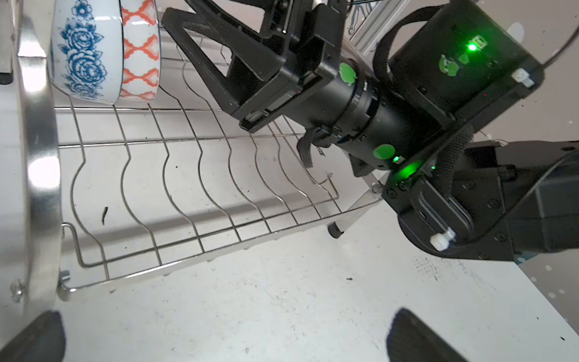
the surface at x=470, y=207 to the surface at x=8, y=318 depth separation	2.3 inches
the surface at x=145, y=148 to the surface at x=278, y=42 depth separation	4.8 inches
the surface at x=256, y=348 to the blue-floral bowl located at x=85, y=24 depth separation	3.8 inches
